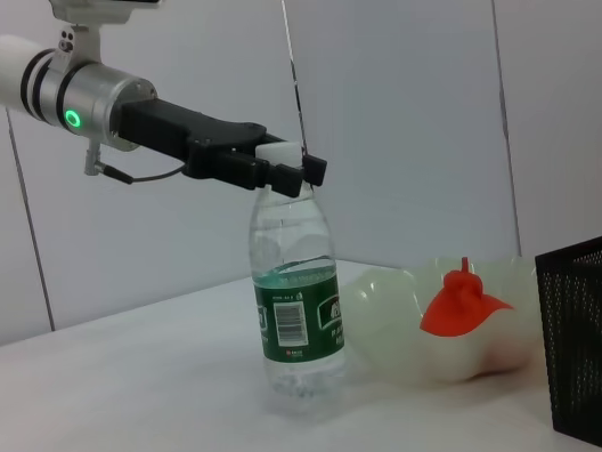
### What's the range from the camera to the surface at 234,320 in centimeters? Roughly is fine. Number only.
80

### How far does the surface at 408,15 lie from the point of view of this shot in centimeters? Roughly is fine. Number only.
81

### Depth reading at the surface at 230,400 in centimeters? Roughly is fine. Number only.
56

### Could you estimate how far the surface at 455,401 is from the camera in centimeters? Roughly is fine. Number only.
49

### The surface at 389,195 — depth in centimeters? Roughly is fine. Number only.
91

